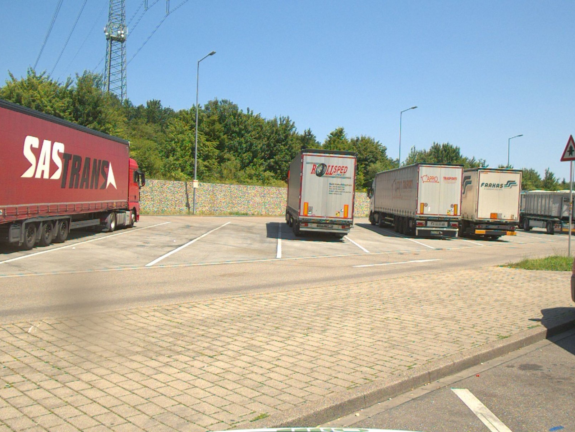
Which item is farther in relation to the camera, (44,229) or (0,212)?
(44,229)

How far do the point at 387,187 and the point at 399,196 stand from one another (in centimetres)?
390

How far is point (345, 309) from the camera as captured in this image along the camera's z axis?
8.27 m

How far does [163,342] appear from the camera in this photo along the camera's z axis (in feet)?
19.9

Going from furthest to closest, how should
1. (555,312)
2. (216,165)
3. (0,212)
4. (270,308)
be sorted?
(216,165)
(0,212)
(555,312)
(270,308)

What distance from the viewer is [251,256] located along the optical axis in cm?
1926

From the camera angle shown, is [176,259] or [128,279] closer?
[128,279]

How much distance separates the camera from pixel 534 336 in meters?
7.10

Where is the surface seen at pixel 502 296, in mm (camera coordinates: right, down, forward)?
(3763, 1329, 10118)

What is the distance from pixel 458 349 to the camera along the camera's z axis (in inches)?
248

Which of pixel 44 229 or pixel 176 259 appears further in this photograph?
pixel 44 229

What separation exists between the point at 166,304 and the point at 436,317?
12.3 ft

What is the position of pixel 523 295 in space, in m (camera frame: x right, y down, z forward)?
(4.19, 1.33, 10.27)

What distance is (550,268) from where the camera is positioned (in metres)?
14.7

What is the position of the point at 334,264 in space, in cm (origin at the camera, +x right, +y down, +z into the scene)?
(134, 132, 1671)

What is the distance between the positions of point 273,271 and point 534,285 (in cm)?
598

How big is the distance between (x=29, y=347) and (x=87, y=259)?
11.0 m

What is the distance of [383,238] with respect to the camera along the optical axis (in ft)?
101

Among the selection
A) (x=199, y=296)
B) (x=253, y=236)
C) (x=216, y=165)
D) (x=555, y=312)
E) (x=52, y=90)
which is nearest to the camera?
(x=555, y=312)

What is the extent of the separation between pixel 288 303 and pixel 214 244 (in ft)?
46.5

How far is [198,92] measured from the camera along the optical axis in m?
47.8

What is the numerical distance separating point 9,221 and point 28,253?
1.23 m

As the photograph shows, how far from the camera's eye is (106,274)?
13.2 m
